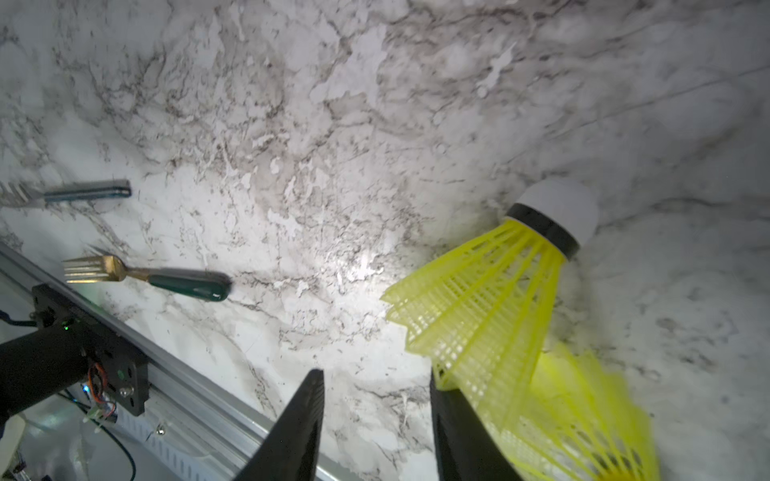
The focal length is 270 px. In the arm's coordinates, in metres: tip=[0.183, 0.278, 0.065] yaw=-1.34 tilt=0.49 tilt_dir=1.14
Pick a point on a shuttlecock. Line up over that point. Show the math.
Shuttlecock: pixel (581, 433)
Spot straight below the gripper: (416, 317)
Offset right in the picture ≈ 0.078 m
Offset up in the picture ≈ -0.037 m
Picture right, in the arm's axes = (cos(yaw), sin(yaw)) = (cos(-1.34), sin(-1.34)) = (0.229, -0.973)
Picture up, in the arm's axes = (-sin(yaw), cos(yaw)) = (0.973, 0.229)
Move = offset right × picture right + offset up × picture up = 0.078 × (0.229, -0.973) + (-0.037) × (0.973, 0.229) = (-0.018, -0.084) m
New position = tip + move = (0.183, 0.278) + (-0.018, -0.084) = (0.165, 0.194) m
Length of the move = √((-0.018)² + (-0.084)²) = 0.086 m
Lined up before the move (within 0.02 m)? 0.086 ≥ 0.02, so no
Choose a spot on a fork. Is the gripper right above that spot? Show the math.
Fork: pixel (105, 267)
Spot straight below the gripper: (416, 317)
Offset right in the picture ≈ -0.292 m
Offset up in the picture ≈ -0.006 m (measured parallel to the ground, though from here the point appears above the landing spot)
Picture right, in the arm's axes = (cos(yaw), sin(yaw)) = (cos(-1.34), sin(-1.34)) = (0.229, -0.973)
Picture up, in the arm's axes = (-sin(yaw), cos(yaw)) = (0.973, 0.229)
Move = offset right × picture right + offset up × picture up = -0.292 × (0.229, -0.973) + (-0.006) × (0.973, 0.229) = (-0.073, 0.283) m
New position = tip + move = (0.183, 0.278) + (-0.073, 0.283) = (0.110, 0.561) m
Length of the move = √((-0.073)² + 0.283²) = 0.292 m
Lined up (within 0.02 m)? 0.292 ≥ 0.02, so no
